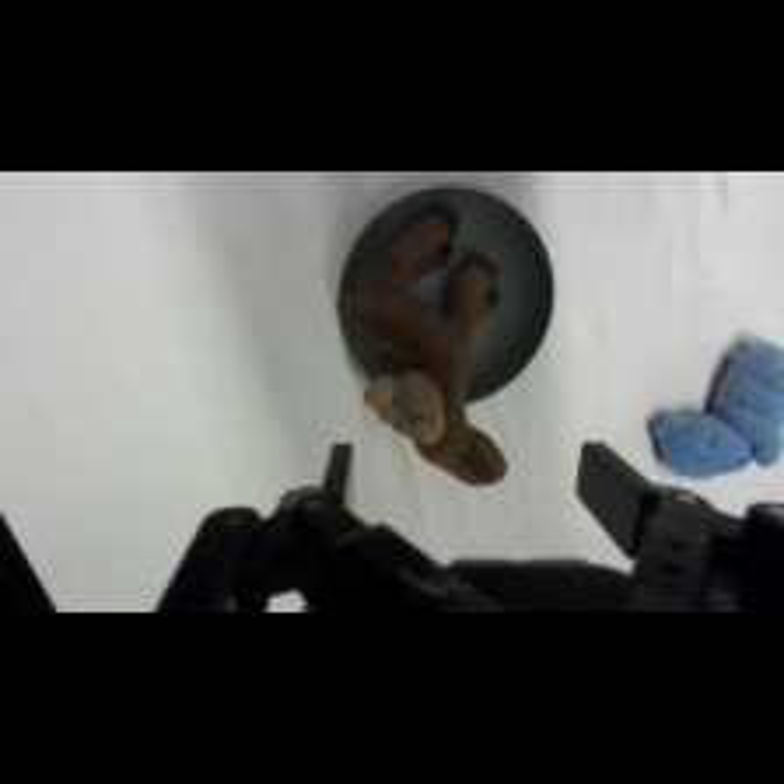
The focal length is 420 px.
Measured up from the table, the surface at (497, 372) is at 0.04 m.
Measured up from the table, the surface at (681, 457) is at 0.04 m.
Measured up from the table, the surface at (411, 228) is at 0.05 m.
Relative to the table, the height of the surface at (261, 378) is 0.00 m.
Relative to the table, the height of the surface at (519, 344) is 0.04 m.
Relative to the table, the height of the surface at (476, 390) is 0.04 m.
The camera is 0.40 m above the table.
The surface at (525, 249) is 0.04 m above the table.
